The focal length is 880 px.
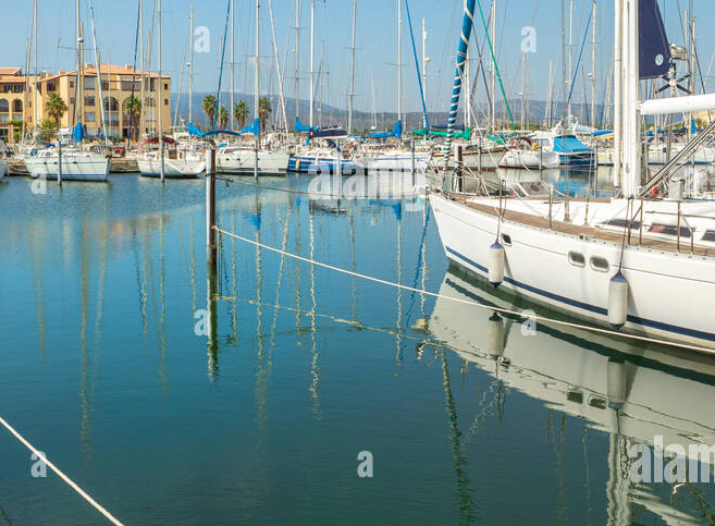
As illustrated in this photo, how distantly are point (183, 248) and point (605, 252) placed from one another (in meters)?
15.9

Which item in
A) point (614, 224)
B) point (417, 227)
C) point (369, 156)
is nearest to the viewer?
point (614, 224)

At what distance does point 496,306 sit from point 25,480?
38.8 feet

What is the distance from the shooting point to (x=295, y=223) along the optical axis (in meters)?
35.1

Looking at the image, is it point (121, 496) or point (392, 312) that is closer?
point (121, 496)

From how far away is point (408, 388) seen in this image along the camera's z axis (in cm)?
1384

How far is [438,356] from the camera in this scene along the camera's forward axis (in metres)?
15.7

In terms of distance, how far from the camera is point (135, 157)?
6161cm

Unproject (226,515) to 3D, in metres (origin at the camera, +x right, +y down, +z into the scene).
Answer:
(-1.33, 2.57, 9.12)

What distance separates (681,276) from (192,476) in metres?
8.47

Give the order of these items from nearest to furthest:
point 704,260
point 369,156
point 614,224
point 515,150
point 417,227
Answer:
point 704,260, point 614,224, point 417,227, point 515,150, point 369,156

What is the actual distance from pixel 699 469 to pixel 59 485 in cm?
745

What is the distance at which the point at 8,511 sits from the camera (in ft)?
30.1

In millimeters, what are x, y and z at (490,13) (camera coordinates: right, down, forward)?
(8626, -16199, 56668)

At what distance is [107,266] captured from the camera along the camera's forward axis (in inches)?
965

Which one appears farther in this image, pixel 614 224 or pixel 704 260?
pixel 614 224

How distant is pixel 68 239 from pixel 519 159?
29.0 meters

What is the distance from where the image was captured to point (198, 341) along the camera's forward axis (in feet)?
54.2

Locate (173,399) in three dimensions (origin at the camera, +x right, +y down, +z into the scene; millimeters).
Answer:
(-2707, 1995, 13106)

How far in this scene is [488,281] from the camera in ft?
68.2

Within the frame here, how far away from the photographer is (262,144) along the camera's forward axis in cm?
6245

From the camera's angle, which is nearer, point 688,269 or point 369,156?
point 688,269

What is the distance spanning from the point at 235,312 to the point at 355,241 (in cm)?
1128
